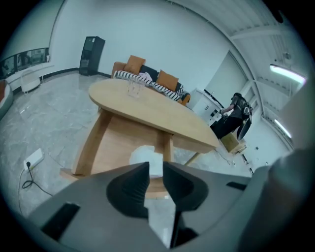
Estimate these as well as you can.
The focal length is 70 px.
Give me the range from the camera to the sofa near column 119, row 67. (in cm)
117.8 centimetres
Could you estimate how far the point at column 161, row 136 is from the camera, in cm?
40.0 centimetres
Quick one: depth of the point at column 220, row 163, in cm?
117.6 centimetres
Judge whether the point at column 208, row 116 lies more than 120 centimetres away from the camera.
Yep
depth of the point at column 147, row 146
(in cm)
28.3 centimetres
